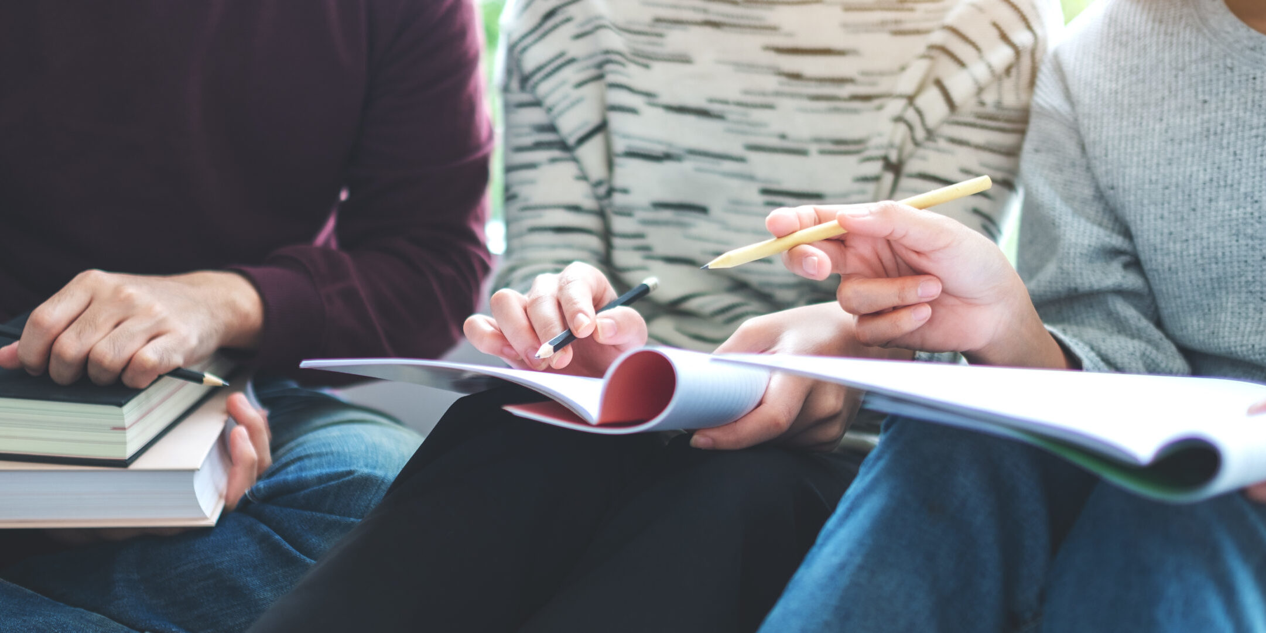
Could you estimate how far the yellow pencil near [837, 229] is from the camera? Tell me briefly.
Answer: The yellow pencil near [837, 229] sits 23.2 inches from the camera.
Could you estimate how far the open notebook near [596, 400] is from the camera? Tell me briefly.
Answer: The open notebook near [596, 400] sits 21.0 inches from the camera.
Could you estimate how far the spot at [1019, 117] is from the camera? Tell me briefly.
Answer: The spot at [1019, 117] sits 33.6 inches from the camera.
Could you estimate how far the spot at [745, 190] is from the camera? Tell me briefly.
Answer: The spot at [745, 190] sits 34.7 inches from the camera.
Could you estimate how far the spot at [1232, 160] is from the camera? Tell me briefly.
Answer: The spot at [1232, 160] sits 28.0 inches from the camera.
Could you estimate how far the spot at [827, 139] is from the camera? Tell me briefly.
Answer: The spot at [827, 139] sits 34.1 inches from the camera.
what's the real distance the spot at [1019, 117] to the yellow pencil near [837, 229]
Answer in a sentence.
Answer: Measured point to point, the spot at [1019, 117] and the yellow pencil near [837, 229] are 13.9 inches apart.
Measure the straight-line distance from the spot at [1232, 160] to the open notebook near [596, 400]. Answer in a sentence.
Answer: The vector from the spot at [1232, 160] to the open notebook near [596, 400] has a length of 19.3 inches.
